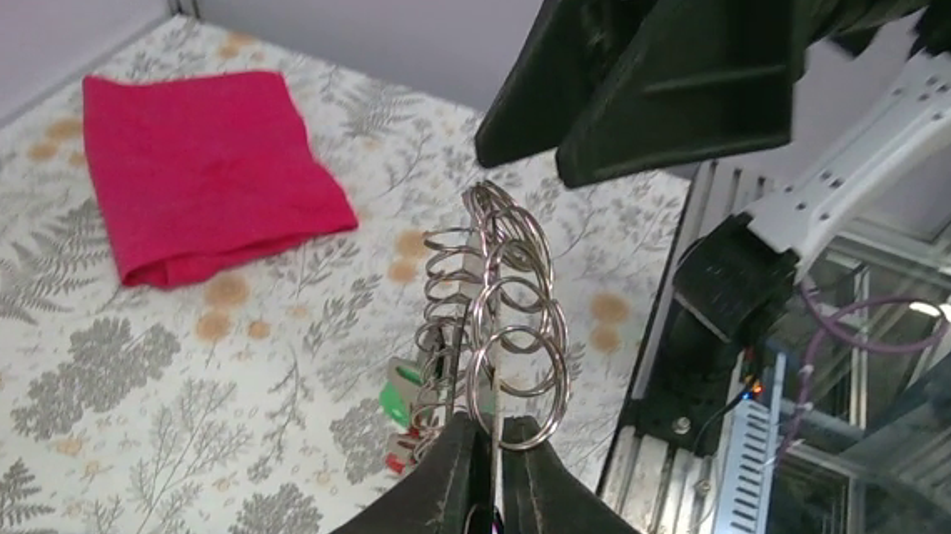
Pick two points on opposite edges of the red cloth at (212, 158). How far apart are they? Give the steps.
True span: about 21.7 cm
Edge pixels: (97, 193), (306, 130)
Span in pixels = sqrt((306 - 97)^2 + (193 - 130)^2) = 218 px
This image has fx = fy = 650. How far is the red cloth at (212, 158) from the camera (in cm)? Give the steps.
Depth = focal length * true span / span in pixels = 650 * 21.7 / 218 = 64.7 cm
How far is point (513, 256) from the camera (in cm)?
17.1
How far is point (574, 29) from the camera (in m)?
0.241
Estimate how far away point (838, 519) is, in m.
0.531
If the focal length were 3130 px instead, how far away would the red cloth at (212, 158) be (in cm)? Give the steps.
Depth = focal length * true span / span in pixels = 3130 * 21.7 / 218 = 311.6 cm
